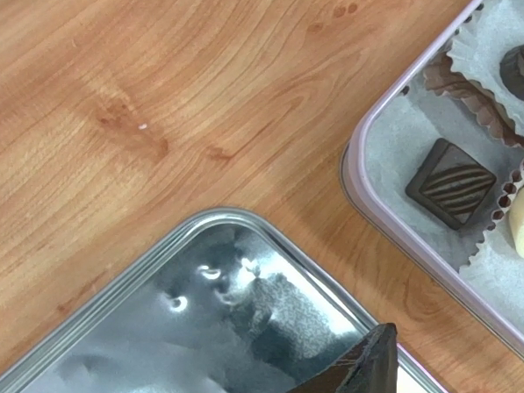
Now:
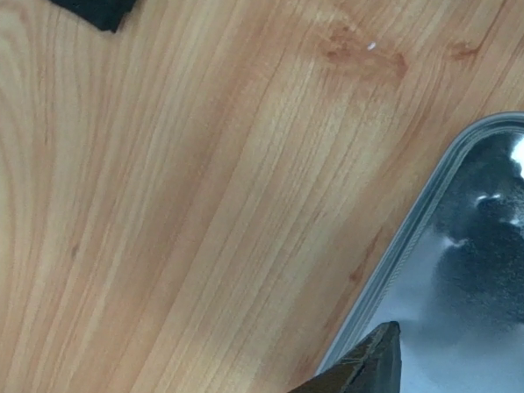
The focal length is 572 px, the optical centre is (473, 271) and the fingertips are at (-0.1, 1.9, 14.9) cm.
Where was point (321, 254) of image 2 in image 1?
[34, 281]
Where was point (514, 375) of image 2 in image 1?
out of view
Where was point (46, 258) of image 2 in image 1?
out of view
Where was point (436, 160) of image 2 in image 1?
[171, 228]
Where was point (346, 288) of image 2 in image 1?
[49, 317]
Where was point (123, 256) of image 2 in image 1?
out of view
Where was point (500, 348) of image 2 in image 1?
out of view
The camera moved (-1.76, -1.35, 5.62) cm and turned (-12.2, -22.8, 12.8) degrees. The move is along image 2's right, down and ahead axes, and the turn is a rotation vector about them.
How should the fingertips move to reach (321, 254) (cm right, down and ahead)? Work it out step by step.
Match in image 1: (34, 281)
Lens distortion: small
Without the rotation = (34, 281) rotated by (12.2, 22.8, -12.8) degrees = (319, 225)
Disparity in y = 225 − 254 = -29 px
Pixels from centre = 225 − 271 = -46 px
Depth = (focal length × move down − pixels from centre × move ahead) ÷ disparity = (572 × (-1.35) − (-46) × 5.62) ÷ (-29) = (-772.2 − (-258.52)) ÷ (-29) = -513.68 ÷ (-29) = 17.7 cm
Right of the camera = (x − centre x) × depth ÷ focal length = (321 − 473) × 17.7 ÷ 572 = -4.7 cm
Down from the camera = (y − centre y) × depth ÷ focal length = (254 − 271) × 17.7 ÷ 572 = -0.5 cm
From the fingertips = (right, down, depth) − fingertips = (-4.7, -0.5, 17.7) − (-0.1, 1.9, 14.9) = (-4.6, -2.4, 2.8) cm
Would the fingertips close on that exact spot? no
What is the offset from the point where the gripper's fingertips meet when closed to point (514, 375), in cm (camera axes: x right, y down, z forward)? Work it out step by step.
Match in image 1: out of view, so can't triangulate
Estimated depth ≈ 18.7 cm
Right of the camera = (x − centre x) × depth ÷ focal length = (514 − 473) × 18.7 ÷ 572 = 1.3 cm
Down from the camera = (y − centre y) × depth ÷ focal length = (375 − 271) × 18.7 ÷ 572 = 3.4 cm
From the fingertips = (right, down, depth) − fingertips = (1.3, 3.4, 18.7) − (-0.1, 1.9, 14.9) = (1.4, 1.5, 3.8) cm
Would the fingertips close on that exact spot? no
